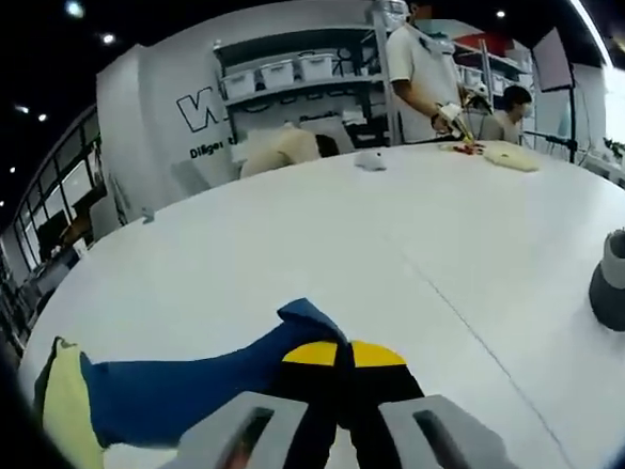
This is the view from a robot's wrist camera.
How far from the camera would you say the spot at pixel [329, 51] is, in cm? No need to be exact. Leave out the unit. 196
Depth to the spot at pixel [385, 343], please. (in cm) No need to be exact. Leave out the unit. 16
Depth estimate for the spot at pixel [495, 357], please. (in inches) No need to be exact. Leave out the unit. 4
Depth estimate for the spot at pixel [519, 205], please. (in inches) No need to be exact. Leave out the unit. 11
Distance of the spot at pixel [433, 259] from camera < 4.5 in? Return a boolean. false
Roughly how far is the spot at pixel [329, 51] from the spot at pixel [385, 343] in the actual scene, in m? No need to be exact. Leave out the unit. 2.84
